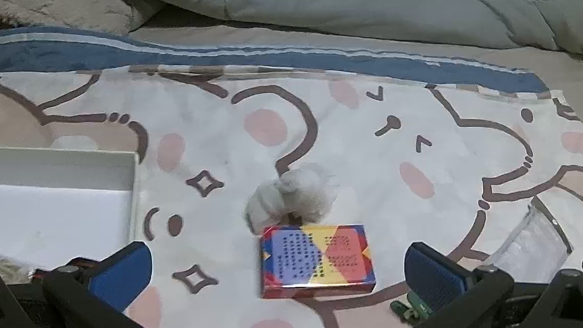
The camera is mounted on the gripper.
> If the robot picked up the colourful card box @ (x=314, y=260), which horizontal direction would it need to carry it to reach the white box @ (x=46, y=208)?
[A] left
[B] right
A
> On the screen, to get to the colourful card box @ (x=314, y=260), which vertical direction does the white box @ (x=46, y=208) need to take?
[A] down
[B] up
A
